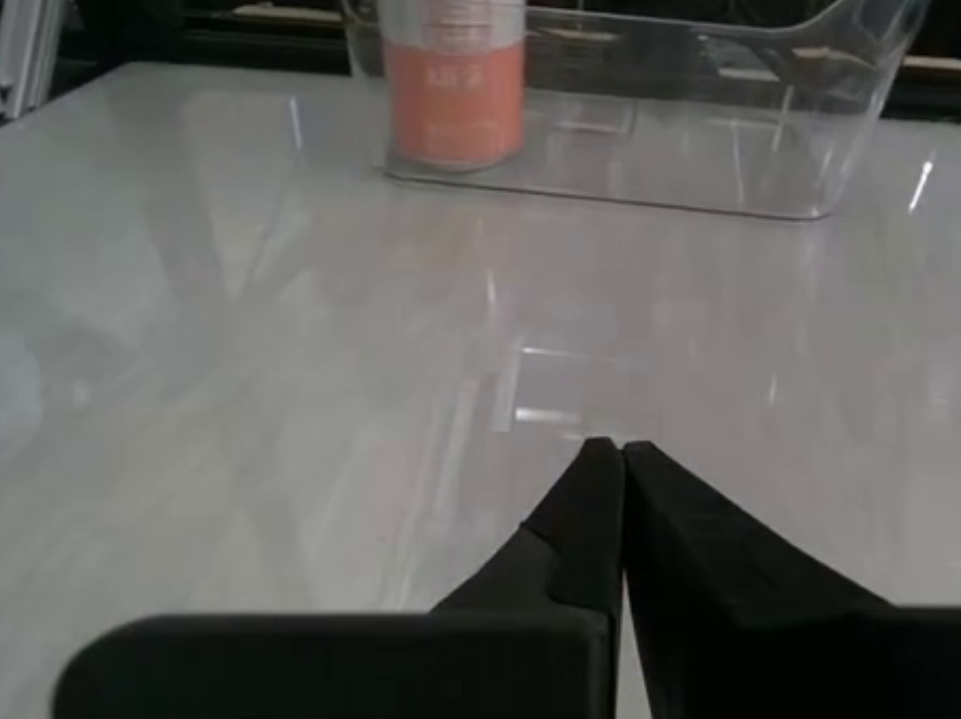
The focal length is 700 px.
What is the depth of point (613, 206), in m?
0.325
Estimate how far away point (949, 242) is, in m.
0.319
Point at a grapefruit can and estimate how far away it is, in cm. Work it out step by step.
Pixel: (450, 1)
Endpoints: (386, 66), (523, 66)
Span in pixels = 523 - 386 = 137 px
Real span ≈ 5.9 cm
Depth = focal length * real span / span in pixels = 700 * 5.9 / 137 = 30.1 cm
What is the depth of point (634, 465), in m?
0.094
